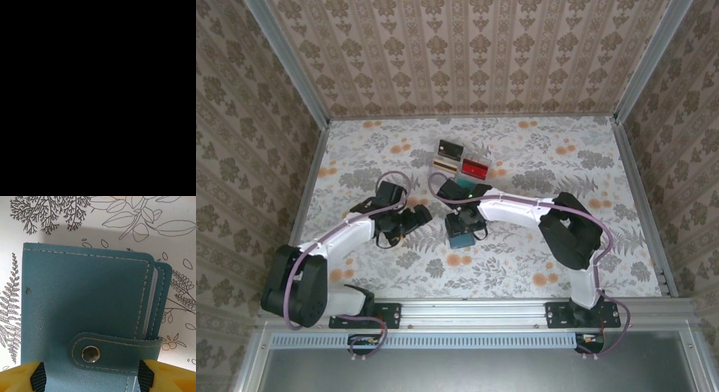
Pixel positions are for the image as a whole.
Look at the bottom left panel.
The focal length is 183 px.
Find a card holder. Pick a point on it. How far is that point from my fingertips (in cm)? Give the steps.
Where the fingertips would meet: at (91, 368), depth: about 9.3 cm
Card holder: at (88, 309), depth: about 9.2 cm
Ahead = object depth - fingertip depth = 9.2 - 9.3 = -0.1 cm
Right of the fingertips: about -0.2 cm
Down from the fingertips: about -3.1 cm
Distance = sqrt(ahead^2 + right^2 + down^2) = sqrt((-0.1)^2 + (-0.2)^2 + (-3.1)^2) = 3.1 cm
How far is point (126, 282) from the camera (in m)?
0.09
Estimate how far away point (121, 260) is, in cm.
8.6
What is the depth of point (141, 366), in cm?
8.8
